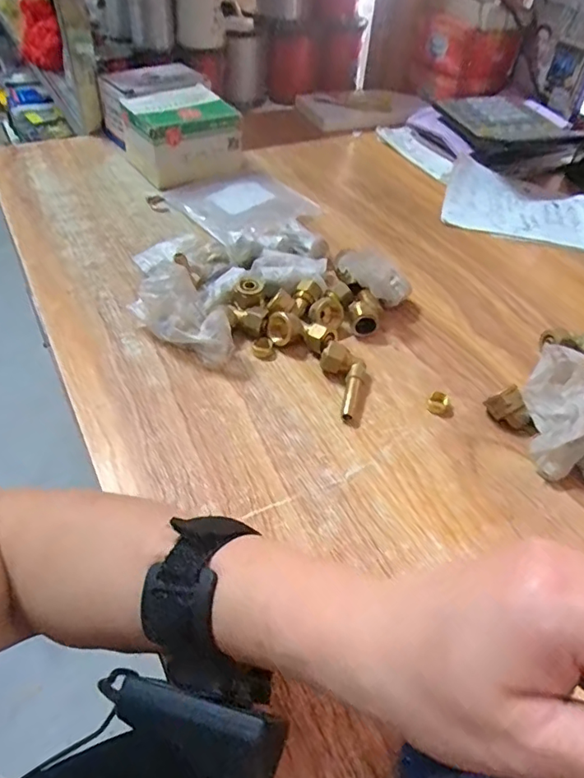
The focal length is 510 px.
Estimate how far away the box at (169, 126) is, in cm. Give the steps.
Edges: (105, 125), (242, 125)
Real size ≈ 17.1 cm
Size in pixels = 242 - 105 = 137 px
Distance from the camera = focal length × real size / size in pixels = 510 × 17.1 / 137 = 63.7 cm
